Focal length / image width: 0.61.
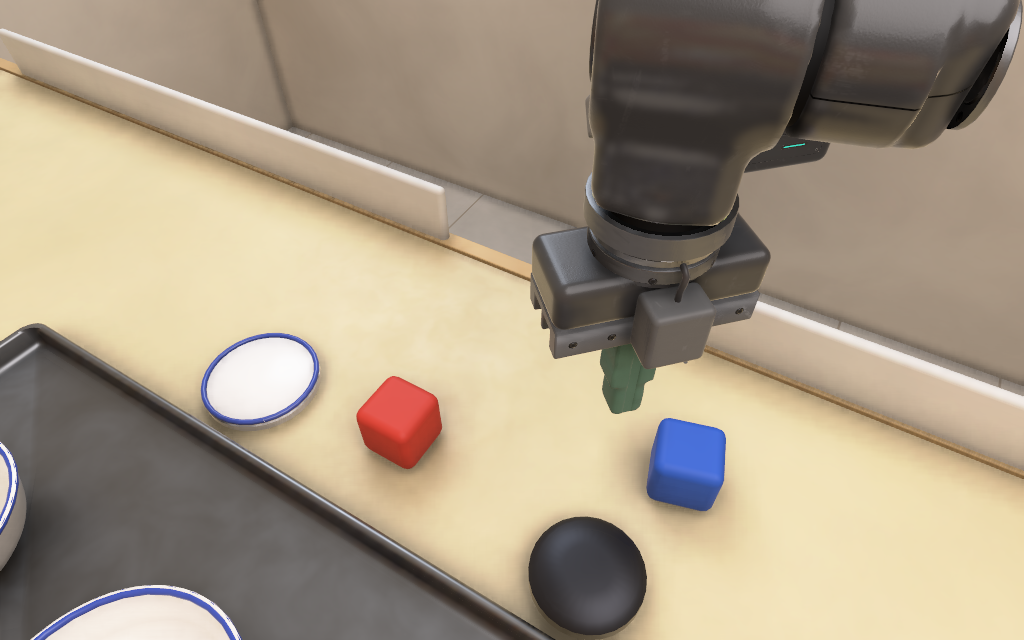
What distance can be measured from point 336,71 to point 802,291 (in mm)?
1682

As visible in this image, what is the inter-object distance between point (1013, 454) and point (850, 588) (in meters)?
0.181

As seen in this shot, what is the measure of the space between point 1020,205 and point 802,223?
0.447m

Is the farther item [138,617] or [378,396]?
[378,396]

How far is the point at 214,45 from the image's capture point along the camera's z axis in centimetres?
210.4

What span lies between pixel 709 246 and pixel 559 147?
171.2 centimetres

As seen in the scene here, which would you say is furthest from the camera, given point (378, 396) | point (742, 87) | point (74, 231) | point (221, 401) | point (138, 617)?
point (74, 231)

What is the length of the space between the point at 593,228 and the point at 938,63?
0.137 metres

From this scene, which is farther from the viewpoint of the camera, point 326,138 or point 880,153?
point 326,138

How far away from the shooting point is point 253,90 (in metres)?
2.304

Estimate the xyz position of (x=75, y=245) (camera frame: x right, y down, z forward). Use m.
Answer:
(-0.478, -0.082, 0.693)

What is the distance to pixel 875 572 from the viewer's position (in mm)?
447

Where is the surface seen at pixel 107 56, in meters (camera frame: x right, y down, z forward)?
(-1.166, -0.760, 1.826)

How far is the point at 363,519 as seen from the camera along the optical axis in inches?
18.75

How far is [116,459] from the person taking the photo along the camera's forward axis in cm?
50.6

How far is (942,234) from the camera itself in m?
1.498

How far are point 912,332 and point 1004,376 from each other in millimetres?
240

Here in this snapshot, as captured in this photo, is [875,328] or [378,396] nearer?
[378,396]

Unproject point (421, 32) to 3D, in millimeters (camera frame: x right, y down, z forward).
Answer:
(-272, -864, 1904)

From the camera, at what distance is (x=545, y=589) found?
1.362ft

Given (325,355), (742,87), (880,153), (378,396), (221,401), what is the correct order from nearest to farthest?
(742,87), (378,396), (221,401), (325,355), (880,153)

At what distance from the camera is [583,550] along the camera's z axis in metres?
0.431

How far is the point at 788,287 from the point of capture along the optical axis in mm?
1815
